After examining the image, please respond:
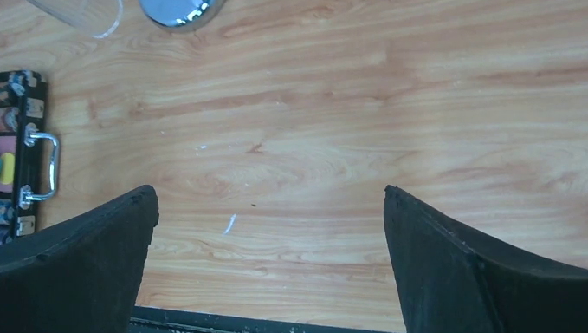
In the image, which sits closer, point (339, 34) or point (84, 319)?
point (84, 319)

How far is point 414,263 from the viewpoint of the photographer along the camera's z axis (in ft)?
0.370

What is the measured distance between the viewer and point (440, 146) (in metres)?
0.389

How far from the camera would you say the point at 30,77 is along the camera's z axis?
1.806 ft

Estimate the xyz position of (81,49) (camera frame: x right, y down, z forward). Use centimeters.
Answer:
(-33.4, -18.3, 56.0)

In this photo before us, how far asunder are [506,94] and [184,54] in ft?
1.278

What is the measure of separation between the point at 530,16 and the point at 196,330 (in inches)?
20.44

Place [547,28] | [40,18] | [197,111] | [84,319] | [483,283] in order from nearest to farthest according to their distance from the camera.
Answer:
[483,283] → [84,319] → [547,28] → [197,111] → [40,18]

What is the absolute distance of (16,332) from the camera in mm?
72

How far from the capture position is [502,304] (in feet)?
0.223

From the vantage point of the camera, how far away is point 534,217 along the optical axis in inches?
14.18

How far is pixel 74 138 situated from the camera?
1.832 feet

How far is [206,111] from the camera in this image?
482 mm

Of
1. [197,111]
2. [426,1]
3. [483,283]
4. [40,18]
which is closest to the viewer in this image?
[483,283]

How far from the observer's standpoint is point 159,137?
1.659 feet

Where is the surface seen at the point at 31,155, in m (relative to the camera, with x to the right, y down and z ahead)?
(-0.408, -0.017, 0.558)

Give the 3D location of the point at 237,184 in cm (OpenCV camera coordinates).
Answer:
(-7.1, 2.2, 46.4)

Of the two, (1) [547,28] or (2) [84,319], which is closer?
(2) [84,319]

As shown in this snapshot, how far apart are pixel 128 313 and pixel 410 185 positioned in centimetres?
32.8

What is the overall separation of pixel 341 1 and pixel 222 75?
6.79 inches

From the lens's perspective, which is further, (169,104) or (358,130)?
(169,104)

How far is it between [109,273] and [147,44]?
1.587 feet

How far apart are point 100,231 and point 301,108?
13.88 inches
